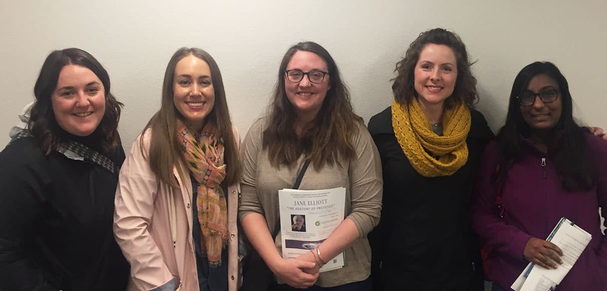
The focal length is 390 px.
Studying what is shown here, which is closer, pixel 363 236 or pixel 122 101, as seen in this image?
pixel 363 236

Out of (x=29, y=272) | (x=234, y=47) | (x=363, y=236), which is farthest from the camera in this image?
(x=234, y=47)

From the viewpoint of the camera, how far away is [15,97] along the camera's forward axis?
2.09 metres

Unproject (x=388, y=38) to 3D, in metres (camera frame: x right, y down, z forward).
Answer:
(0.47, -0.60, 2.16)

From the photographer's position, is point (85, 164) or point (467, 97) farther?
point (467, 97)

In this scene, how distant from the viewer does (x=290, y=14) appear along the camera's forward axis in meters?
2.09

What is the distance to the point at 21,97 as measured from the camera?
2094mm

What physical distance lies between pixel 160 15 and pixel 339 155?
1210 mm

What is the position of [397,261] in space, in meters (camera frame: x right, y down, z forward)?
(0.45, 0.55, 1.85)

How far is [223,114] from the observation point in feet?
5.82

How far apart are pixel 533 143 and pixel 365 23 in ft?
3.42

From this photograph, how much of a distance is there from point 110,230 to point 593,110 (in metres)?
2.65

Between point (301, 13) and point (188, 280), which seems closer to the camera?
point (188, 280)

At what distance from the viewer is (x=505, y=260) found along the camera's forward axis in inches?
73.3

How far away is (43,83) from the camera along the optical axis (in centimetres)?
146

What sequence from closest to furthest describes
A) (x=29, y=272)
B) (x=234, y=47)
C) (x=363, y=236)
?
(x=29, y=272), (x=363, y=236), (x=234, y=47)

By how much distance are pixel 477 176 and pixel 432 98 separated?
0.49 m

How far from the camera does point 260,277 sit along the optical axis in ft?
5.83

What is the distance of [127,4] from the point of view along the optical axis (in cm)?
202

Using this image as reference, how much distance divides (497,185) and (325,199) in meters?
0.88

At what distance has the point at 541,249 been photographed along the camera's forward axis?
1.71 meters

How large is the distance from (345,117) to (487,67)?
1.02 m

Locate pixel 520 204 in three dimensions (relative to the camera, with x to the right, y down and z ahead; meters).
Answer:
(1.01, 0.27, 1.79)
